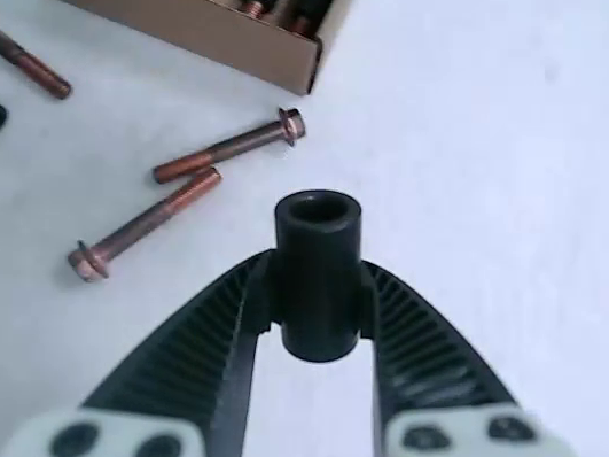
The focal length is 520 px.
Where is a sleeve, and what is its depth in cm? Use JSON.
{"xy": [318, 232], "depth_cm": 11.5}
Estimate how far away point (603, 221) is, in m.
0.275
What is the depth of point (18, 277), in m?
0.229
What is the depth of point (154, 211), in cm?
23.5
